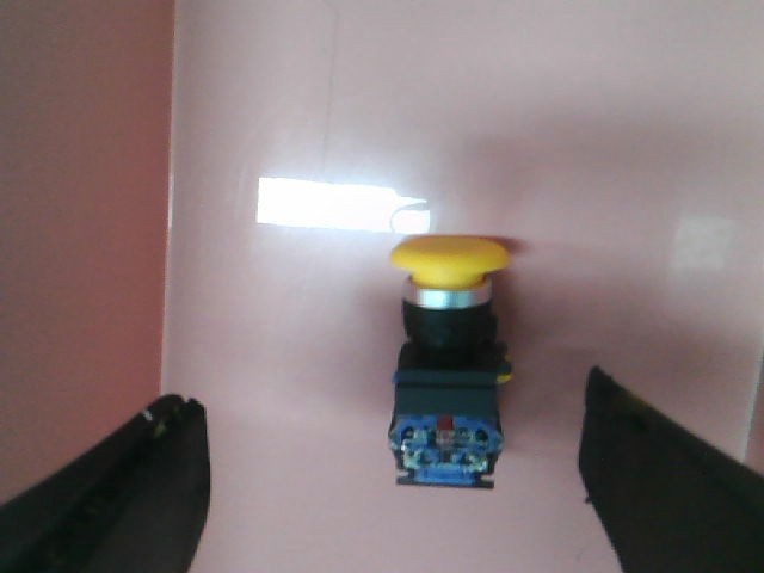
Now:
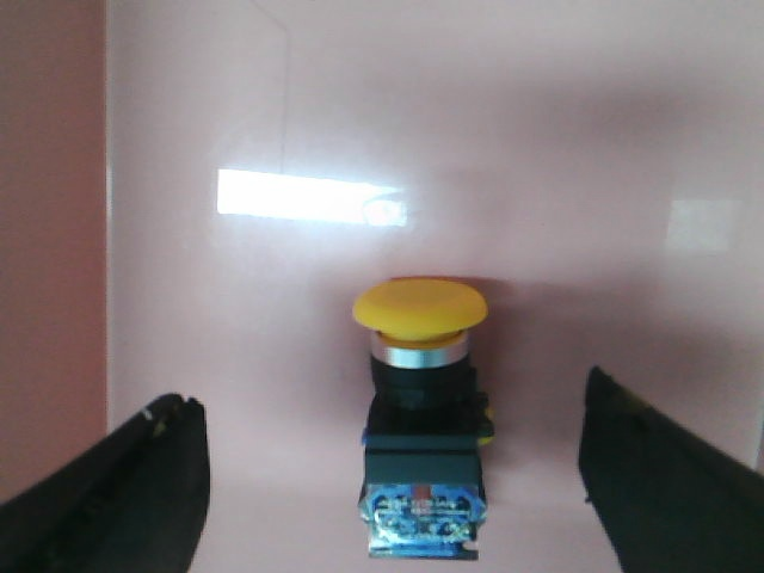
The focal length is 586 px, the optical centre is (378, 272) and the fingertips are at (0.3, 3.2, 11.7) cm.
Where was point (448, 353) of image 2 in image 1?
[472, 296]
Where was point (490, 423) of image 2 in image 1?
[508, 363]
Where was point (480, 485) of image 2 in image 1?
[497, 418]
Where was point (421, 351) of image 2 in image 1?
[448, 292]
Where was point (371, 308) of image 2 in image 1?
[404, 255]
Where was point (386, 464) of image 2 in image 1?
[413, 397]
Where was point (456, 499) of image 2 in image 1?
[476, 431]
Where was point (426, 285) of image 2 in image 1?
[453, 240]
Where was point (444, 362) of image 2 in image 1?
[469, 304]
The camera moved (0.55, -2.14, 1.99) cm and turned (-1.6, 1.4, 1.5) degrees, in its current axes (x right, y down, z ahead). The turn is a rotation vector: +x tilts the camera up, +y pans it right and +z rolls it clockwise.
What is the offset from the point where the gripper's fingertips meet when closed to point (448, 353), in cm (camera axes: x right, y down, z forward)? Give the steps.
In image 1: (472, 296)
Lens distortion: small
Corrected for the turn = (472, 296) rotated by (1.6, -1.4, -1.5) degrees = (458, 277)
Disparity in y = 277 − 353 = -76 px
Pixels from centre = 277 − 272 = 5 px
Depth = (focal length × move down − pixels from centre × move ahead) ÷ disparity = (586 × (-2.14) − 5 × 1.99) ÷ (-76) = (-1254.04 − 9.95) ÷ (-76) = -1263.99 ÷ (-76) = 16.6 cm
Right of the camera = (x − centre x) × depth ÷ focal length = (448 − 378) × 16.6 ÷ 586 = 2.0 cm
Down from the camera = (y − centre y) × depth ÷ focal length = (353 − 272) × 16.6 ÷ 586 = 2.3 cm
Offset = (right, down, depth) − fingertips = (2.0, 2.3, 16.6) − (0.3, 3.2, 11.7) = (1.7, -0.9, 4.9) cm
If I closed now, would that point be between the fingertips? no
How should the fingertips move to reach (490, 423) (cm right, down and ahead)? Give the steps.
In image 1: (508, 363)
Lens distortion: small
Corrected for the turn = (508, 363) rotated by (1.6, -1.4, -1.5) degrees = (495, 343)
Disparity in y = 343 − 423 = -80 px
Pixels from centre = 343 − 272 = 71 px
Depth = (focal length × move down − pixels from centre × move ahead) ÷ disparity = (586 × (-2.14) − 71 × 1.99) ÷ (-80) = (-1254.04 − 141.29) ÷ (-80) = -1395.33 ÷ (-80) = 17.4 cm
Right of the camera = (x − centre x) × depth ÷ focal length = (490 − 378) × 17.4 ÷ 586 = 3.3 cm
Down from the camera = (y − centre y) × depth ÷ focal length = (423 − 272) × 17.4 ÷ 586 = 4.5 cm
Offset = (right, down, depth) − fingertips = (3.3, 4.5, 17.4) − (0.3, 3.2, 11.7) = (3.0, 1.3, 5.7) cm
If I closed now, would that point be between the fingertips? no
